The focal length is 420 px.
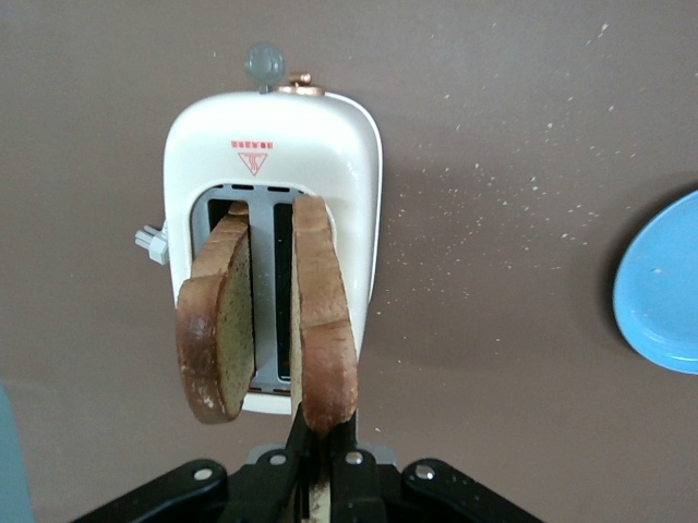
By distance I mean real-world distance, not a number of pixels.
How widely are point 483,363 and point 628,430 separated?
191 millimetres

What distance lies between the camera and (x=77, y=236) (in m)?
0.445

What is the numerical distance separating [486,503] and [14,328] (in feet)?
1.930

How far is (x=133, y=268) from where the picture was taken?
1.486 ft

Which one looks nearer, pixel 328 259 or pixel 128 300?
pixel 328 259

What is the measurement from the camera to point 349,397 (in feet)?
0.431

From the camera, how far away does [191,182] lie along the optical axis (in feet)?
0.814

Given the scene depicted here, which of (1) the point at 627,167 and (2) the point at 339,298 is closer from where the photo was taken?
(2) the point at 339,298

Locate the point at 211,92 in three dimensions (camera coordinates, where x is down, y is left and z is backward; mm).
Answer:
(-158, 129, -382)

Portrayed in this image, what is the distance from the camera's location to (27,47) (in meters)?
0.380

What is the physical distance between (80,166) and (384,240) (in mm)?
311

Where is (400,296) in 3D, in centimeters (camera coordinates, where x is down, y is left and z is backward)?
(3.2, -5.0, -44.2)

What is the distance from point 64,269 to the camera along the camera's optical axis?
0.461 m

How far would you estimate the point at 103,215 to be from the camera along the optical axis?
1.422 ft

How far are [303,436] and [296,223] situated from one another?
3.79 inches

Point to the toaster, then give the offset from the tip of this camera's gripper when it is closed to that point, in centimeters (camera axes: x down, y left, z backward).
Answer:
(273, 165), offset (-12.0, 3.5, -7.6)

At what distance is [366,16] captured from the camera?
0.351m
